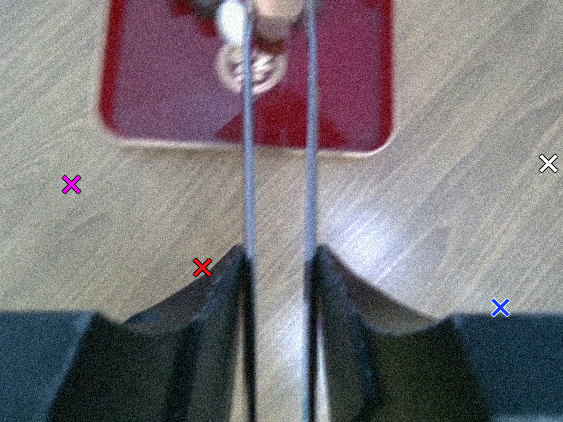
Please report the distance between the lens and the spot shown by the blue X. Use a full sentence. By my estimate, the spot shown by the blue X is 11.1 inches from the camera.
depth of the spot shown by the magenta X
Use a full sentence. Seen from the camera, the spot shown by the magenta X lies at a depth of 10.8 inches.
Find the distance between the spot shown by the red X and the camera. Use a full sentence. Looking through the camera, the spot shown by the red X is about 10.8 inches away.
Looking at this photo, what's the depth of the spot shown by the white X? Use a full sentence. The distance from the camera to the spot shown by the white X comes out to 11.8 inches.
